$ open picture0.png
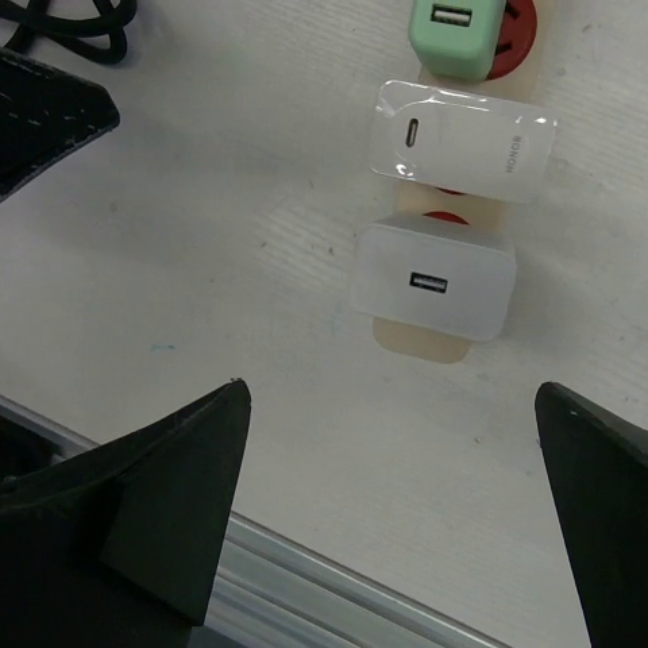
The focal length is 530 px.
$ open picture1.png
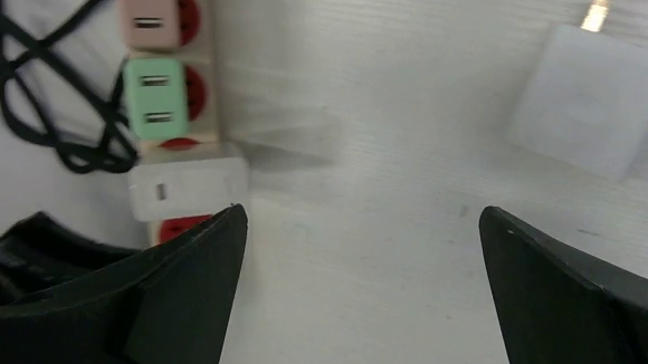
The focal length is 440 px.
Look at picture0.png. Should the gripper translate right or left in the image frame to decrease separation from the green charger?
Right

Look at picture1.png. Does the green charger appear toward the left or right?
Left

